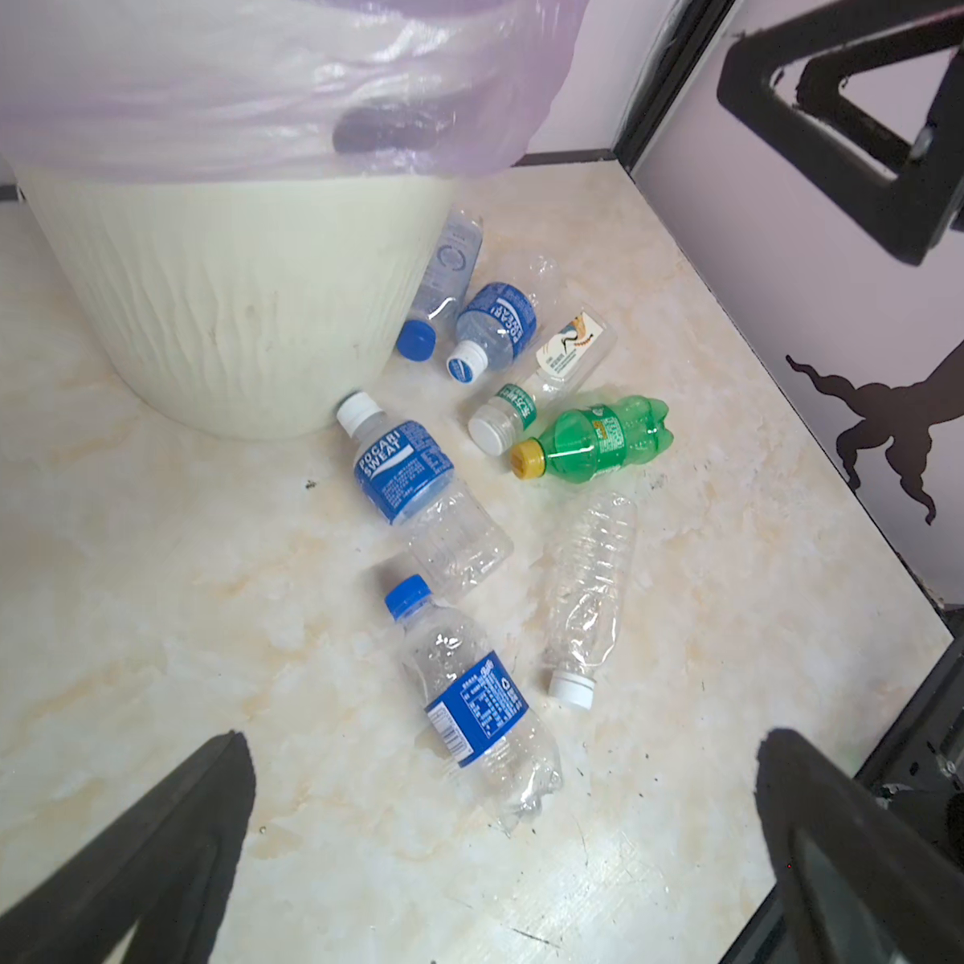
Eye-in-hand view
Sweeping a ruler's edge top-to-bottom across the picture, which object does it meet first, the blue-capped bottle at pixel x=471, y=680 or the white-capped bottle at pixel x=552, y=373?
Answer:
the white-capped bottle
If this photo were rotated 180 degrees, which would then sit nearer the top edge, the blue-capped bottle at pixel x=471, y=680 or the yellow-capped green bottle at pixel x=595, y=439?
Answer:
the blue-capped bottle
From the camera's view, which way, left or right, would the gripper need to slide to meet the bottle cap at pixel x=568, y=688?
Answer:
right
